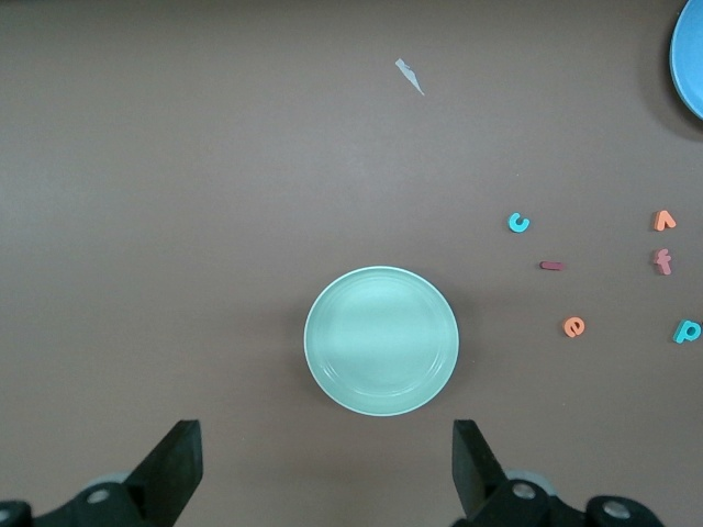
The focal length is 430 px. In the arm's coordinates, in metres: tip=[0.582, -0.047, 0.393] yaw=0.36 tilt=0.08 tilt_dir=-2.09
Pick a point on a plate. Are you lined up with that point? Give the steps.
Plate: at (381, 334)
Spot straight below the gripper: (365, 275)
Error right in the picture ≈ 0.020 m
Error up in the picture ≈ -0.079 m
Picture right, in the arm's axes = (cos(yaw), sin(yaw)) = (cos(0.36), sin(0.36)) = (0.936, 0.352)
Picture up, in the arm's axes = (-sin(yaw), cos(yaw)) = (-0.352, 0.936)
Move = error right · picture right + error up · picture up = 0.020 · (0.936, 0.352) + (-0.079) · (-0.352, 0.936) = (0.047, -0.067) m
Target = tip + move = (0.582, -0.047) + (0.047, -0.067) = (0.629, -0.114) m
Distance to move = √(0.047² + (-0.067)²) = 0.082 m
Lined up (within 0.02 m)? 0.082 ≥ 0.02, so no
